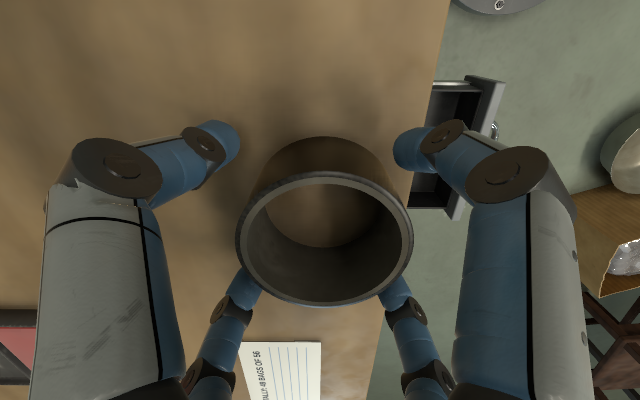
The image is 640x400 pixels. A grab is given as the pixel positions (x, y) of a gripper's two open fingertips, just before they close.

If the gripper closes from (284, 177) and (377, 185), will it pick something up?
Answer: No

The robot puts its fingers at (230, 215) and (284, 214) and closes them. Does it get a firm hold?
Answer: Yes

